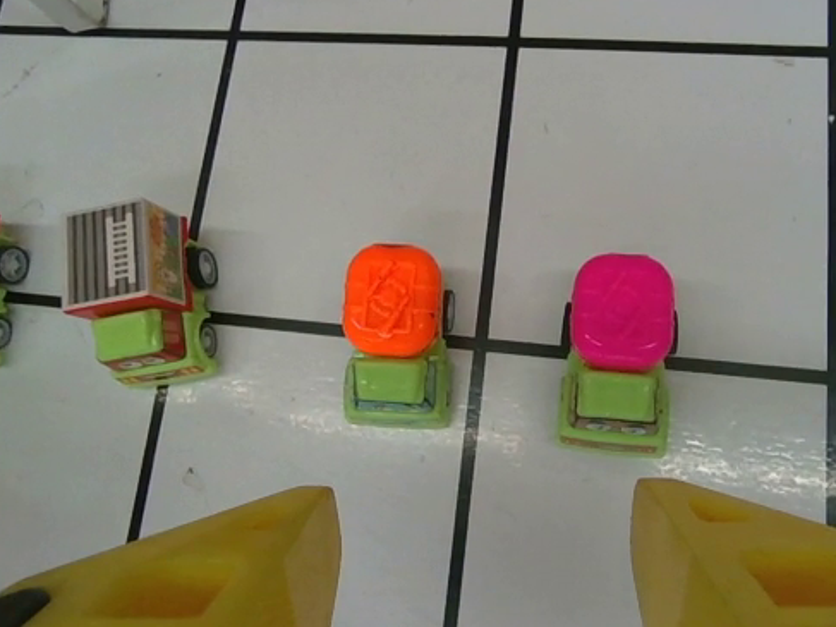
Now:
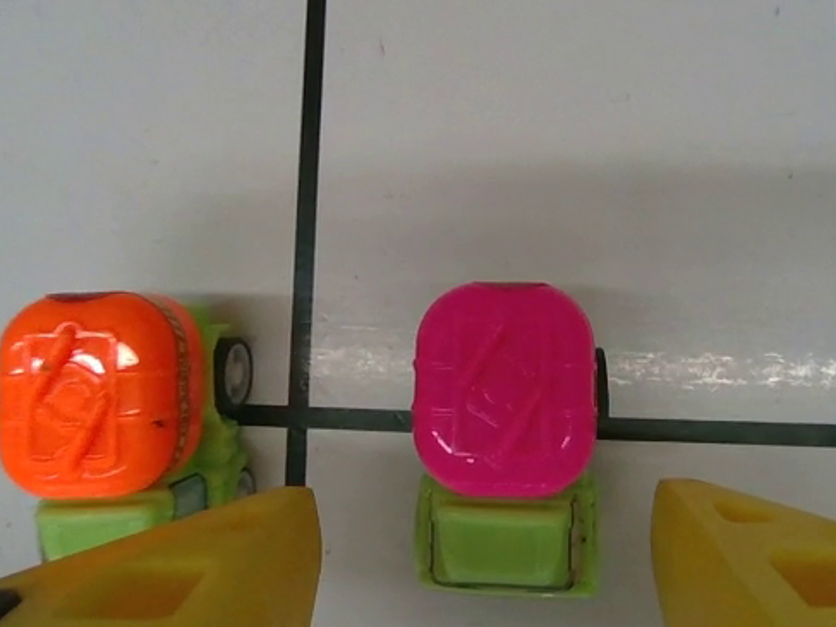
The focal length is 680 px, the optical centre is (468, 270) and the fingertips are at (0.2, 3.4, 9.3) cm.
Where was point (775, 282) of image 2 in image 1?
[783, 282]
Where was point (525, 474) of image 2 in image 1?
[634, 352]
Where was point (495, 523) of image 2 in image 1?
[614, 380]
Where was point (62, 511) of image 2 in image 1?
[371, 361]
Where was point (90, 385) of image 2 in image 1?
[399, 291]
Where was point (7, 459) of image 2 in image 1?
[350, 328]
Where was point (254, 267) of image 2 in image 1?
[459, 252]
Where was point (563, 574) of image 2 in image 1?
[651, 415]
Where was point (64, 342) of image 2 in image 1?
[388, 267]
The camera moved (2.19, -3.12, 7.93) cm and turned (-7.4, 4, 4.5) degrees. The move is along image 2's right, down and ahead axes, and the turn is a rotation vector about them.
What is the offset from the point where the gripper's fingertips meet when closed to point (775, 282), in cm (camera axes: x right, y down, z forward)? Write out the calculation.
Match in image 1: (783, 282)
Lens distortion: small
With the camera's turn undone = (783, 282) rotated by (7.4, -4, -4.5) degrees = (726, 172)
Parallax in y = 172 − 282 = -110 px
Pixels from centre = 172 − 270 = -98 px
Depth = (focal length × move down − pixels from centre × move ahead) ÷ parallax = (680 × (-3.12) − (-98) × 7.93) ÷ (-110) = (-2121.6 − (-777.14)) ÷ (-110) = -1344.46 ÷ (-110) = 12.2 cm
Right of the camera = (x − centre x) × depth ÷ focal length = (775 − 468) × 12.2 ÷ 680 = 5.5 cm
Down from the camera = (y − centre y) × depth ÷ focal length = (282 − 270) × 12.2 ÷ 680 = 0.2 cm
Offset = (right, down, depth) − fingertips = (5.5, 0.2, 12.2) − (0.2, 3.4, 9.3) = (5.3, -3.2, 2.9) cm
Between the fingers? no
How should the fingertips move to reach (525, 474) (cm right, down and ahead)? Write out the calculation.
Match in image 1: (634, 352)
Lens distortion: small
With the camera's turn undone = (634, 352) rotated by (7.4, -4, -4.5) degrees = (586, 252)
Parallax in y = 252 − 474 = -222 px
Pixels from centre = 252 − 270 = -18 px
Depth = (focal length × move down − pixels from centre × move ahead) ÷ parallax = (680 × (-3.12) − (-18) × 7.93) ÷ (-222) = (-2121.6 − (-142.74)) ÷ (-222) = -1978.86 ÷ (-222) = 8.9 cm
Right of the camera = (x − centre x) × depth ÷ focal length = (525 − 468) × 8.9 ÷ 680 = 0.7 cm
Down from the camera = (y − centre y) × depth ÷ focal length = (474 − 270) × 8.9 ÷ 680 = 2.7 cm
Offset = (right, down, depth) − fingertips = (0.7, 2.7, 8.9) − (0.2, 3.4, 9.3) = (0.5, -0.7, -0.4) cm
Between the fingers? yes
